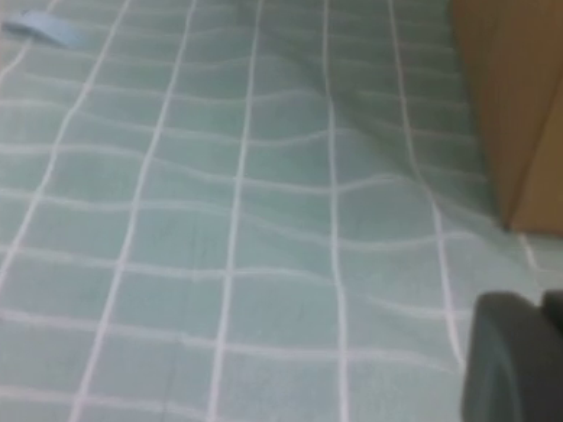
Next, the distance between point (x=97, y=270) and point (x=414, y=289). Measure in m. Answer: approx. 0.133 metres
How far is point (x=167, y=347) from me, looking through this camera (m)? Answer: approx. 0.330 metres
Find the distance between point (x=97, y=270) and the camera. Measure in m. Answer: approx. 0.362 metres
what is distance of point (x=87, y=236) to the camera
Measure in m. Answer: approx. 0.380 metres
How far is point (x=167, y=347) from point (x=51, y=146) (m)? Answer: approx. 0.155 metres
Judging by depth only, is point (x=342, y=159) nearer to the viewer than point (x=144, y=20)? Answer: yes
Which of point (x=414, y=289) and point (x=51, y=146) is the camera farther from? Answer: point (x=51, y=146)
